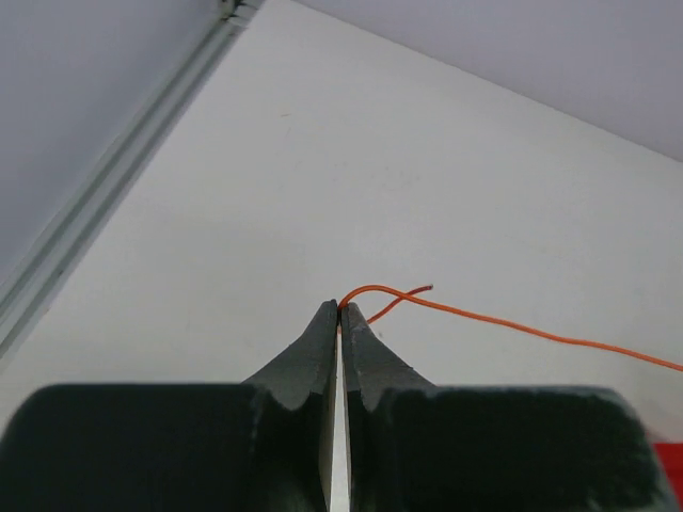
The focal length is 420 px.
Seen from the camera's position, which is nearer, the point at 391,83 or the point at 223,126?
the point at 223,126

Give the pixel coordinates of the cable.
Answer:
(512,325)

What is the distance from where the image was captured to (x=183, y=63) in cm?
54.0

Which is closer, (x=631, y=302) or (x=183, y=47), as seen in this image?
(x=631, y=302)

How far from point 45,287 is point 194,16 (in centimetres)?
39.6

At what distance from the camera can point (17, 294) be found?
38.0 cm

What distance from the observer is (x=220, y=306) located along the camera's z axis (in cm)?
39.6

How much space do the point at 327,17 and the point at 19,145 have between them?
431 millimetres

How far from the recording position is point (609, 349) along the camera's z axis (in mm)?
458

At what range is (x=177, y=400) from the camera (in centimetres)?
3.3

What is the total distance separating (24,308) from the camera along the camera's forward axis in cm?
37.2

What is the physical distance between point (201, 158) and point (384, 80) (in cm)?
27.3

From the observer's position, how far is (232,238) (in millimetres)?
427

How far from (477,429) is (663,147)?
0.78 metres

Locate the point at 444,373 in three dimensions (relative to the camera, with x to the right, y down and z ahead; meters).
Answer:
(0.099, 0.110, 0.412)

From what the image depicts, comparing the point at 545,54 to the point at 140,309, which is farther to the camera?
the point at 545,54

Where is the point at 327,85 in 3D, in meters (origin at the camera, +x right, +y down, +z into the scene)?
(-0.022, -0.229, 0.541)

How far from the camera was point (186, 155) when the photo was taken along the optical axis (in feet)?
1.50
